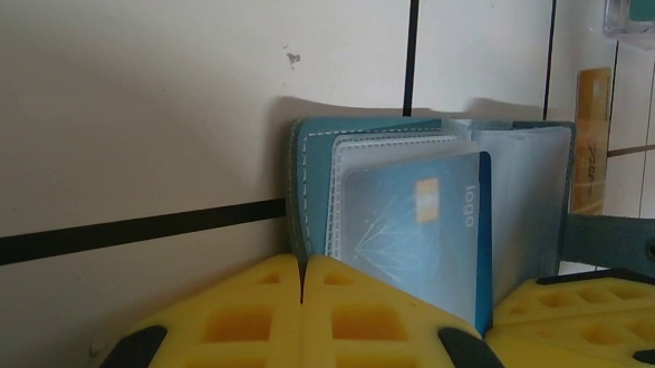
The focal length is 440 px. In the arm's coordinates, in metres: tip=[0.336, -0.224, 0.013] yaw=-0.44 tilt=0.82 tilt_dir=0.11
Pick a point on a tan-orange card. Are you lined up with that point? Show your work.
Tan-orange card: pixel (592, 140)
Going straight down, the gripper lands at: (289, 273)
Gap right in the image: about 0.206 m
Gap up in the image: about 0.013 m
Image right, in the arm's axes = (cos(yaw), sin(yaw)) = (cos(-0.44), sin(-0.44)) = (0.905, -0.426)
Image up, in the arm's axes = (-sin(yaw), cos(yaw)) = (0.426, 0.905)
Move = gap right * image right + gap up * image up = 0.206 * (0.905, -0.426) + 0.013 * (0.426, 0.905) = (0.192, -0.076) m
New position = tip + move = (0.336, -0.224) + (0.192, -0.076) = (0.528, -0.300) m
Distance to move = sqrt(0.192^2 + (-0.076)^2) = 0.206 m
Lined up (within 0.02 m)? 0.206 >= 0.02, so no
